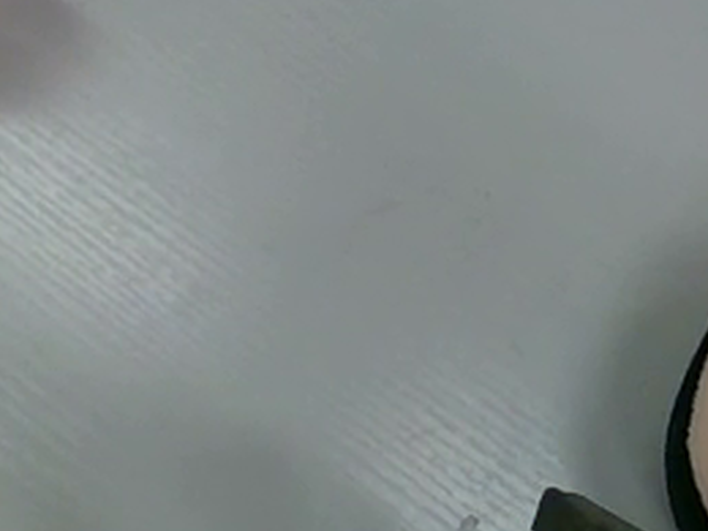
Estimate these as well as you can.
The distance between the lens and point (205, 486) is 0.26 meters.
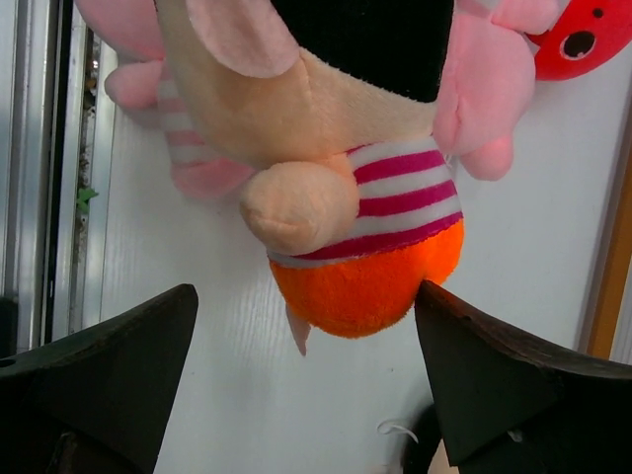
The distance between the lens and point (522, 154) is 0.37 meters.
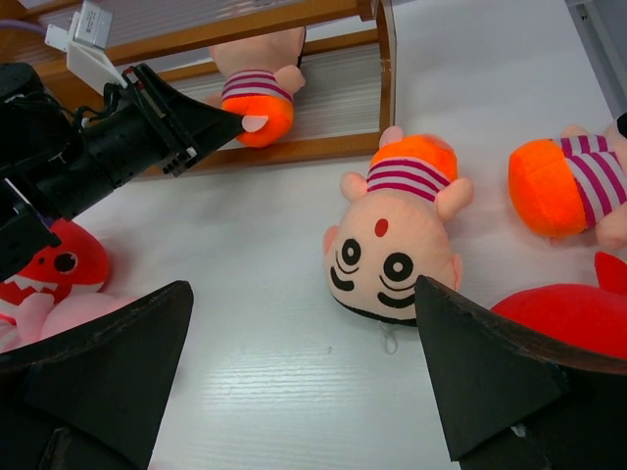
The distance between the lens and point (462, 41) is 0.47 meters.
